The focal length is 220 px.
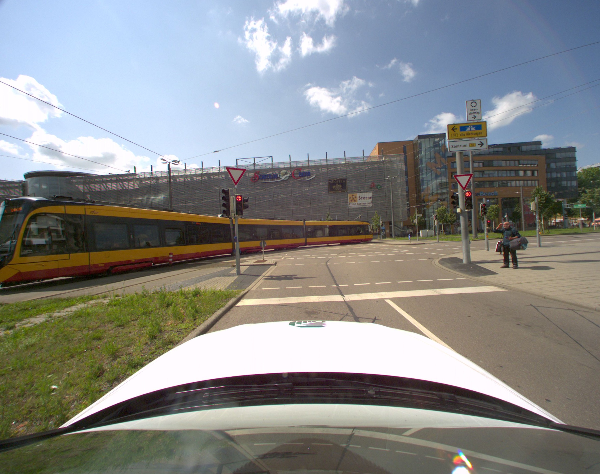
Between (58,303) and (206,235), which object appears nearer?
(58,303)

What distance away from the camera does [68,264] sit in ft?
29.5

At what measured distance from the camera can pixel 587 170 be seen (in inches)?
3040

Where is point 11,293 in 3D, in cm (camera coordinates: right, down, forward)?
(-993, 192, 761)

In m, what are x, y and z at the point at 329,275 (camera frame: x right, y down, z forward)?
(0.95, 1.49, 8.41)

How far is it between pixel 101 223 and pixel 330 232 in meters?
26.3

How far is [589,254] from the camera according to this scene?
9.95m

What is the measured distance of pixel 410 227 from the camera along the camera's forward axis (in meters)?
69.1

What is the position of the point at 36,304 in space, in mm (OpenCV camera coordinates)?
(-6492, 1652, 5443)

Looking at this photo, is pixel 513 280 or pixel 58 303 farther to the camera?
pixel 513 280

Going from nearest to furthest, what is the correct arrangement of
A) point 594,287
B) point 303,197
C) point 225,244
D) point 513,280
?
point 594,287 < point 513,280 < point 225,244 < point 303,197

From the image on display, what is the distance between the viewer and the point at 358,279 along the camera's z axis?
24.6 ft

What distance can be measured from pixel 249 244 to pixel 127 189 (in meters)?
68.6

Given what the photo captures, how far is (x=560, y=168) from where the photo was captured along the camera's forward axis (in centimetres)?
7478

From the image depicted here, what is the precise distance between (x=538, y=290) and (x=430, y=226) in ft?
222

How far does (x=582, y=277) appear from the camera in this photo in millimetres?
6025

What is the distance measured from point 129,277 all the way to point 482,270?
1407 centimetres

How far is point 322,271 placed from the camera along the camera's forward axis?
9.15m

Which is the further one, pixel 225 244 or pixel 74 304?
pixel 225 244

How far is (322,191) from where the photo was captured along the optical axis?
2545 inches

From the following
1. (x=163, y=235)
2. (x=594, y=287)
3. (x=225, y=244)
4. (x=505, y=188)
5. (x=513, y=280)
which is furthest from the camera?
(x=505, y=188)

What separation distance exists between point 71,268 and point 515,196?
9720cm

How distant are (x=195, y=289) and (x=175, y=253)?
9412 mm
